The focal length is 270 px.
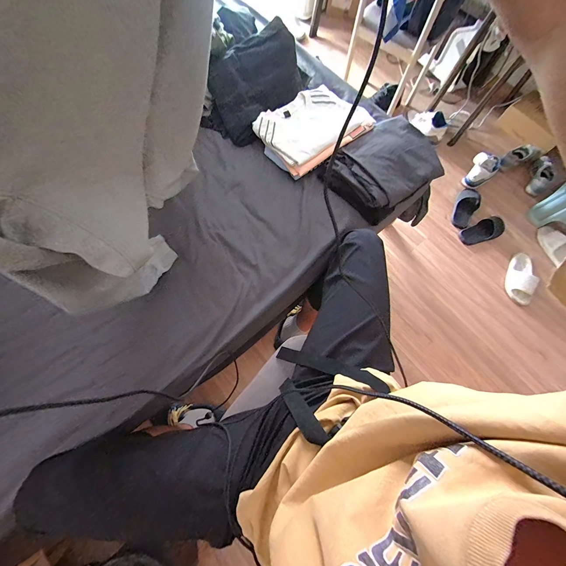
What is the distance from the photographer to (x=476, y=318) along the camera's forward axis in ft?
3.946

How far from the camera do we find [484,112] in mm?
1612

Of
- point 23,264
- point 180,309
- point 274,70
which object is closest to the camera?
point 23,264

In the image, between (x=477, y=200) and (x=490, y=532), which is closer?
(x=490, y=532)

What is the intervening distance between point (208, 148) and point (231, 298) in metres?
0.524

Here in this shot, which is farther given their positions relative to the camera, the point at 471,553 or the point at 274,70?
the point at 274,70

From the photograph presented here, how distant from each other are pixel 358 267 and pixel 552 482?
1.758 ft

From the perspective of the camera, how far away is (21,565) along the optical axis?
692 millimetres

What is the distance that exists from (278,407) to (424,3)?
1543 millimetres

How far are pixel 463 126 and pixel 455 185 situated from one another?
0.467 metres

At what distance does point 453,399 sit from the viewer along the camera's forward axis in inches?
12.70

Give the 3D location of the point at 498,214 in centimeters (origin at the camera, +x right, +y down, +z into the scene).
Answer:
(107.6, -34.2, 135.1)

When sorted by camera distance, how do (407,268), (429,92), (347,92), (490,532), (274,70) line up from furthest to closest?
(429,92), (407,268), (347,92), (274,70), (490,532)

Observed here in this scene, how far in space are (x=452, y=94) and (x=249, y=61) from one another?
141.5cm

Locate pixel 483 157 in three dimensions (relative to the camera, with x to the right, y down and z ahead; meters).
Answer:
(0.964, -0.603, 1.297)

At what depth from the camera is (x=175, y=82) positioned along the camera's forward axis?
1.409 feet

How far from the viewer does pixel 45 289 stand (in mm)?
454

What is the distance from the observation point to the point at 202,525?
46.6cm

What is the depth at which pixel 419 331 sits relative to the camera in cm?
120.1

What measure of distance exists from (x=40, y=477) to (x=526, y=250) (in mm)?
1896

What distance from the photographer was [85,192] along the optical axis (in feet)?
1.409

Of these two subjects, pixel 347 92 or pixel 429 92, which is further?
pixel 429 92

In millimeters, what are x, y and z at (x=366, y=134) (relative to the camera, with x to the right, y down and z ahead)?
(282, -498, 909)
